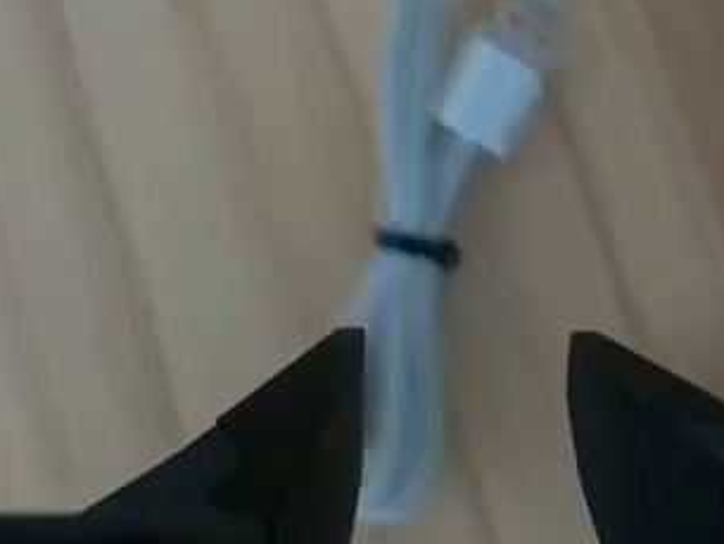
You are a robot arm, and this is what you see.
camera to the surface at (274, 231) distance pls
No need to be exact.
Its depth is about 16 cm.
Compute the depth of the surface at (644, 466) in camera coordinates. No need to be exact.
About 8 cm.
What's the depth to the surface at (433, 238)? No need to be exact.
Its depth is about 14 cm.
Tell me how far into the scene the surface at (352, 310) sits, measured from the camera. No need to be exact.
15 cm, roughly.
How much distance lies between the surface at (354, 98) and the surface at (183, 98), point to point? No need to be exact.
4 cm
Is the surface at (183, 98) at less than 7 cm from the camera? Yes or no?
no
